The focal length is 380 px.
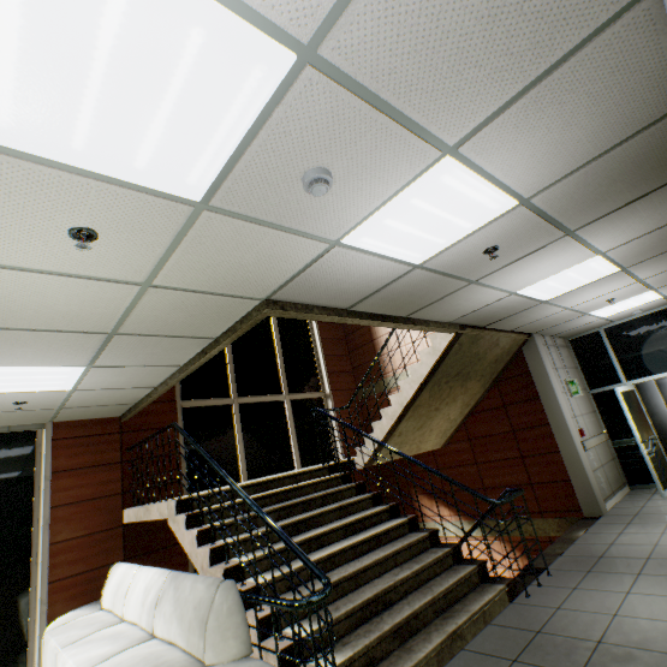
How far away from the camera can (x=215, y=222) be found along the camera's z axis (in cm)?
231

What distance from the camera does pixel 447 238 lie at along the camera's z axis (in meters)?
3.08

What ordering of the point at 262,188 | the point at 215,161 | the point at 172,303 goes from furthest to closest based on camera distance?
the point at 172,303
the point at 262,188
the point at 215,161

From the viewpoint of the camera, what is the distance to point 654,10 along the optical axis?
1550mm

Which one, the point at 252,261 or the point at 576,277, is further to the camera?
the point at 576,277

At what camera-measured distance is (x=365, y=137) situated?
1.90 m

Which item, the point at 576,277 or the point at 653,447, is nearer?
the point at 576,277

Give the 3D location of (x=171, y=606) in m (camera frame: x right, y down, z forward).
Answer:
(-1.47, 2.47, 3.57)

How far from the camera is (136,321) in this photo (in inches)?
133

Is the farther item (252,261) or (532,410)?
(532,410)

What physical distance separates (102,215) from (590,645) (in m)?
4.70

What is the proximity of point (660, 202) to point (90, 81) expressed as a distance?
4.11m

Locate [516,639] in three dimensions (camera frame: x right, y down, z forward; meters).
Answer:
(1.63, 2.72, 3.45)

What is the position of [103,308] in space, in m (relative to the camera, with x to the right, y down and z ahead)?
(-1.79, -0.20, 3.04)

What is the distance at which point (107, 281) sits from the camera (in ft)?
8.84

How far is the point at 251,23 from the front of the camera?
1329 mm

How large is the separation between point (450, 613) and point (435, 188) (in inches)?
157

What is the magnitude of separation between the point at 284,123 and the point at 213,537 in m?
4.21

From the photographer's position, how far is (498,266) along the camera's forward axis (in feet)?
12.6

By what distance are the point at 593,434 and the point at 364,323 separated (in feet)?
20.2

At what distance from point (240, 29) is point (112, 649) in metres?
4.88

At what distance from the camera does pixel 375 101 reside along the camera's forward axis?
173 cm

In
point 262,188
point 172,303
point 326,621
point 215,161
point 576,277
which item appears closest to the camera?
point 215,161
